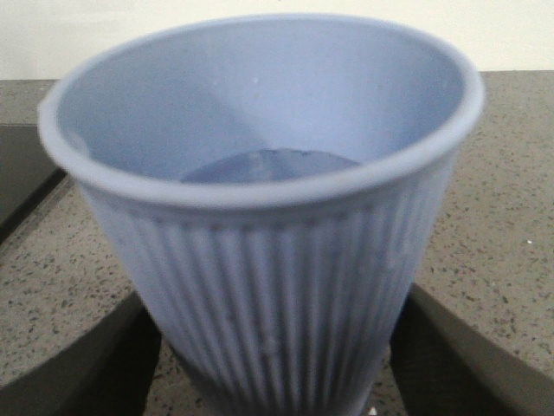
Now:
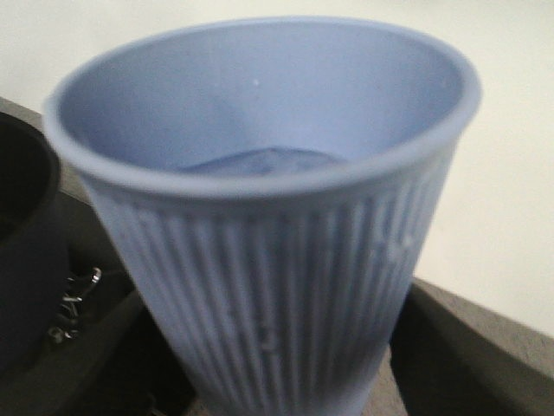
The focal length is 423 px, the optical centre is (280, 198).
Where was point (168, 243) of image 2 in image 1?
moved
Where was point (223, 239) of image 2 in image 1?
moved
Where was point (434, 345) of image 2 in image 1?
on the gripper
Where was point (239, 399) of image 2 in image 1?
moved
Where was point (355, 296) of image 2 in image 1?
on the gripper
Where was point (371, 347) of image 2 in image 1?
on the gripper
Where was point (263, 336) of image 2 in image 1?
moved
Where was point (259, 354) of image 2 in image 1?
moved
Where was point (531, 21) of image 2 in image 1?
out of view
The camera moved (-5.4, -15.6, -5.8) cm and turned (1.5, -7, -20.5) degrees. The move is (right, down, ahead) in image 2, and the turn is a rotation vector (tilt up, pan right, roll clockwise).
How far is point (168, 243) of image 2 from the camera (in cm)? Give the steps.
Match in image 1: it moved, so can't triangulate
Depth ≈ 6.3 cm
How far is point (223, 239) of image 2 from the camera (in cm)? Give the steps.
Match in image 1: it moved, so can't triangulate
Depth ≈ 5.9 cm
